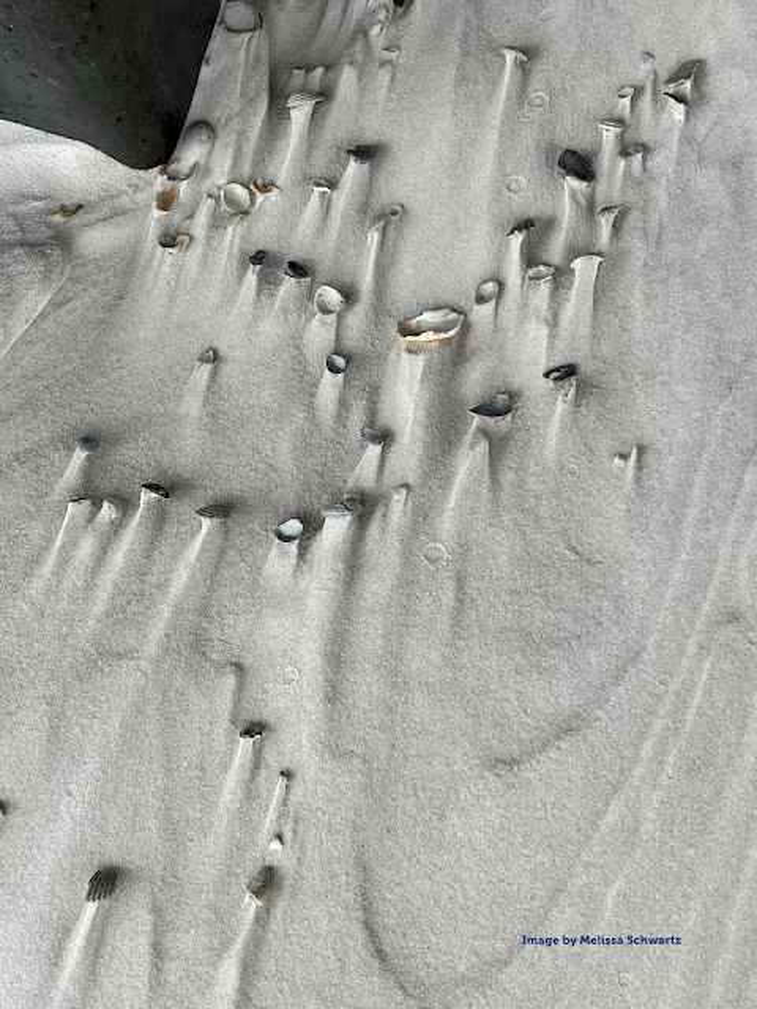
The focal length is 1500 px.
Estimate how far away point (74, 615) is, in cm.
146.0
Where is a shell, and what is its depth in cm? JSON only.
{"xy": [431, 325], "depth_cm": 154.9}
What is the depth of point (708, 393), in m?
1.49
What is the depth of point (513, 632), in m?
1.42
